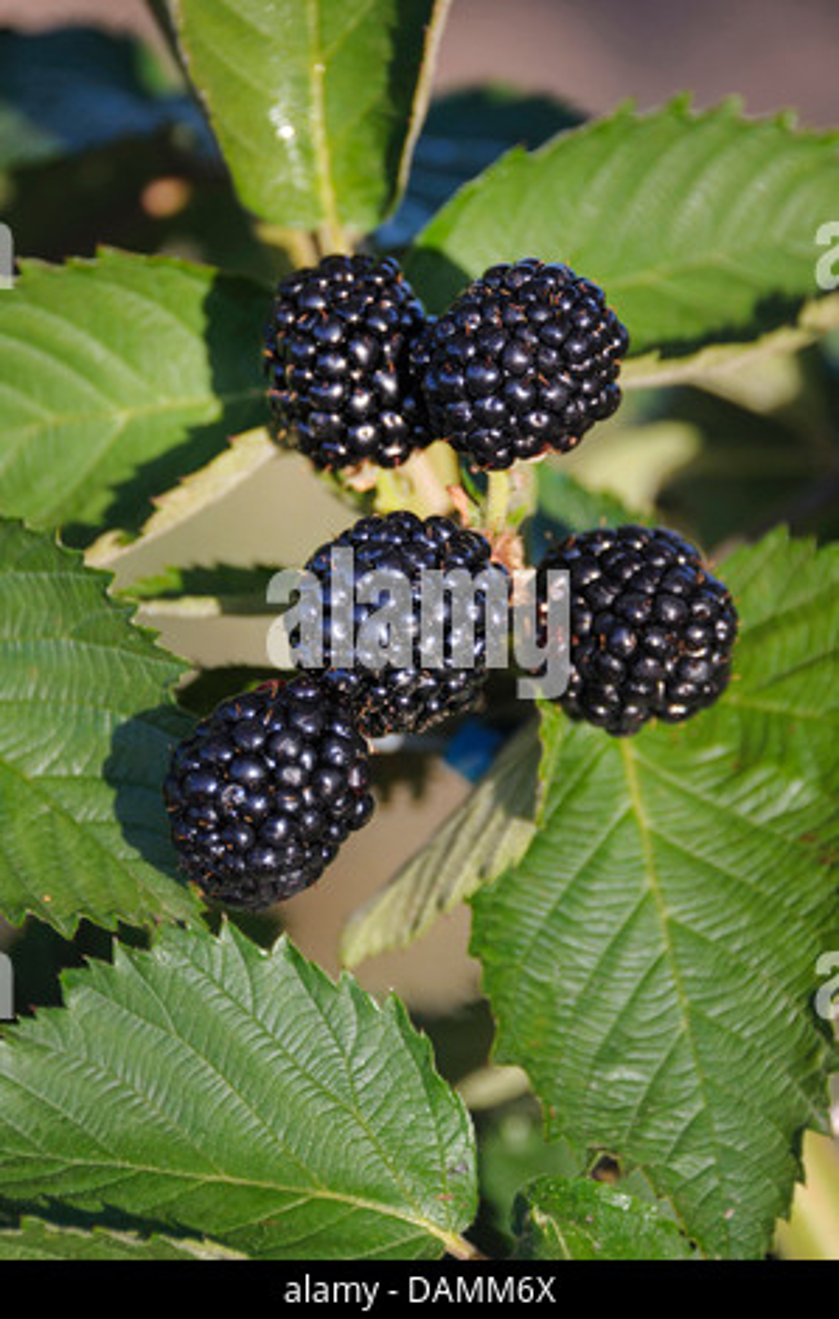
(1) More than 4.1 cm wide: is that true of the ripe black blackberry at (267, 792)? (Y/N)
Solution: N
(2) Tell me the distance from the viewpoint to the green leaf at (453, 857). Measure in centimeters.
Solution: 23.2 cm
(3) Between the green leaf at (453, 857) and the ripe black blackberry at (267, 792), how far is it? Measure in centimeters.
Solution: 3.0 cm
